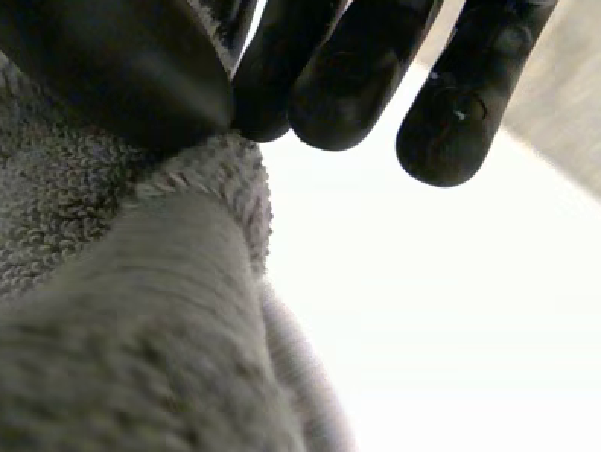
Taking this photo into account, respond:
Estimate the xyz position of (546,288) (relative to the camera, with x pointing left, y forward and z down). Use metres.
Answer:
(-0.166, 0.420, 0.042)

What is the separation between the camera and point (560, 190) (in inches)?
22.43

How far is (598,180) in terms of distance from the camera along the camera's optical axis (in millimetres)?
599

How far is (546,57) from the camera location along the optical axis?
608 millimetres

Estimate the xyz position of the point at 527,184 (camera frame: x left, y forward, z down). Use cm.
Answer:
(-20.0, 54.5, -3.7)

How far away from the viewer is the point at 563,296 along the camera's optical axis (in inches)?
16.61

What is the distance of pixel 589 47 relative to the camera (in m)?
0.583

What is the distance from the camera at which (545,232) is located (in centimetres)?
48.6

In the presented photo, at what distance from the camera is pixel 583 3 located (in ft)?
1.900

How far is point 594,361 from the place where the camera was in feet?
1.266

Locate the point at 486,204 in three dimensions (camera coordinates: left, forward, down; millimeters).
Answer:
(-143, 474, -17)

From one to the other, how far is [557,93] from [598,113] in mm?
43

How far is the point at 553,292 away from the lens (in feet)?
1.374
